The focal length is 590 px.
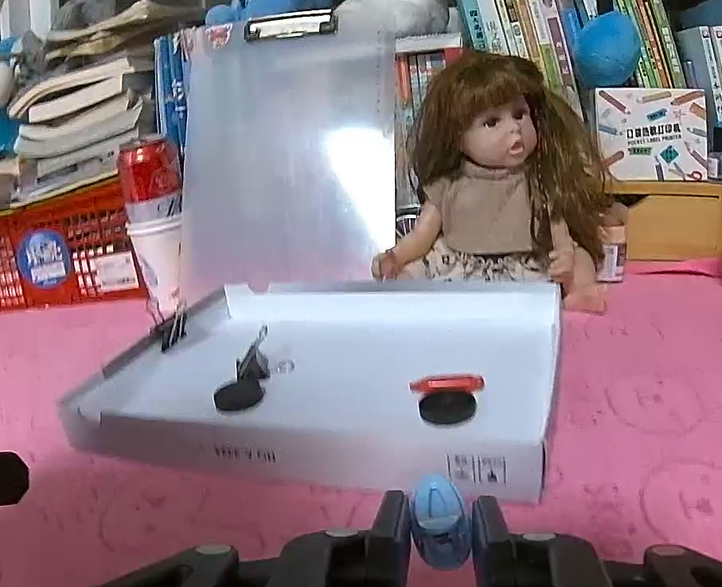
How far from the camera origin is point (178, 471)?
317 mm

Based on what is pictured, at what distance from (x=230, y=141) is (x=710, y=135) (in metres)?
0.50

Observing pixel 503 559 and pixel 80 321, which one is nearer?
pixel 503 559

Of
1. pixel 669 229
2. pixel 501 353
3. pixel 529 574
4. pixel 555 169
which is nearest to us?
pixel 529 574

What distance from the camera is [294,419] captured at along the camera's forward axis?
359 mm

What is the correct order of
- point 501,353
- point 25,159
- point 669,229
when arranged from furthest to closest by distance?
point 25,159
point 669,229
point 501,353

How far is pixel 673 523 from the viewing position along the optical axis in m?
0.23

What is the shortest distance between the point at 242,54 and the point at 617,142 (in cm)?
40.1

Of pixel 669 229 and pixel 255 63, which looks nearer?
pixel 669 229

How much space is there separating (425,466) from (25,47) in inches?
32.11

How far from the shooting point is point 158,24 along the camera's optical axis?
61.2cm

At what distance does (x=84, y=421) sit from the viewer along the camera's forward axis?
1.108ft

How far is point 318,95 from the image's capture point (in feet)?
1.95

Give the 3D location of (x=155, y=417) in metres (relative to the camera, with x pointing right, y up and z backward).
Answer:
(-0.116, -0.066, -0.314)

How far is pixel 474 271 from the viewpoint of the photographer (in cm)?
54.7

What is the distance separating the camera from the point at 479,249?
0.54 m

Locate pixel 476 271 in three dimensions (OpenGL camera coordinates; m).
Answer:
(0.107, 0.022, -0.546)

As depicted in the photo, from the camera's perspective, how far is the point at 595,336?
423 mm

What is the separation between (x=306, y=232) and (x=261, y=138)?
115 millimetres

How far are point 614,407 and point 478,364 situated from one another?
0.10 metres

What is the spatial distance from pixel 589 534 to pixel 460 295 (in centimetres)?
26.0

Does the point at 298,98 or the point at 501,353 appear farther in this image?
the point at 298,98

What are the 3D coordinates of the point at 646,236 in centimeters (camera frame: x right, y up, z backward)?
(28.7, 6.4, -55.4)
